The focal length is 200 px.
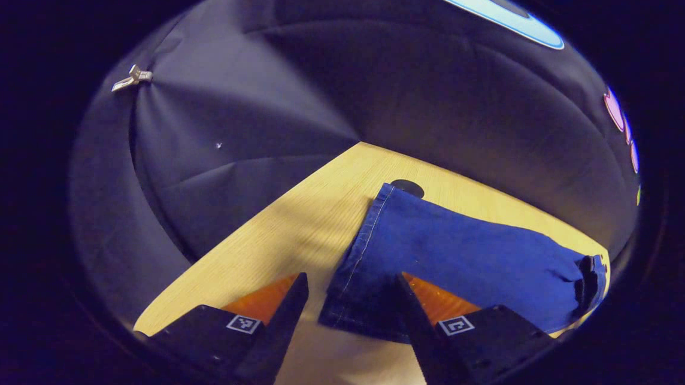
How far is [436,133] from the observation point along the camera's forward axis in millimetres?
305

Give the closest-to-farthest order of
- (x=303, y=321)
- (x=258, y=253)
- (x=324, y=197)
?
(x=303, y=321) → (x=258, y=253) → (x=324, y=197)

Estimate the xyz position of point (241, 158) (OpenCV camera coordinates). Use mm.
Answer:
(-231, -86, 386)

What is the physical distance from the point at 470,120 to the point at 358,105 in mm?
207

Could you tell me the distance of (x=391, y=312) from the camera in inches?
5.02

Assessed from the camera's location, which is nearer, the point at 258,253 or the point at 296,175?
the point at 258,253

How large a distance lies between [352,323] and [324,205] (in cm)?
16.6

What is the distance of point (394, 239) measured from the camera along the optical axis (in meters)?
0.200

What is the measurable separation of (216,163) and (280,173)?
0.157 metres

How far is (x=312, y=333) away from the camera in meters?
0.115

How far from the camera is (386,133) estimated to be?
36.5cm

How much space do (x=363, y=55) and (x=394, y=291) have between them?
369 mm

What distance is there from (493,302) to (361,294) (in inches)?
5.84

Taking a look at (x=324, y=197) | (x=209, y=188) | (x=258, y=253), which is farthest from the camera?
(x=209, y=188)

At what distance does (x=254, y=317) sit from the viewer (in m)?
0.076

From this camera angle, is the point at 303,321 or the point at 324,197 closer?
the point at 303,321

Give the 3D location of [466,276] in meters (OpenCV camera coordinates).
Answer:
(0.132, 0.102, 0.155)

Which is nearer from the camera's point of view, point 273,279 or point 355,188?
point 273,279

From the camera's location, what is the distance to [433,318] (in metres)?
0.074

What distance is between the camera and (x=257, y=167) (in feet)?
1.306

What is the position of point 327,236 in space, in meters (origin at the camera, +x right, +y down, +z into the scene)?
(-0.017, 0.056, 0.206)

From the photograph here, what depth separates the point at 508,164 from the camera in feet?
0.844
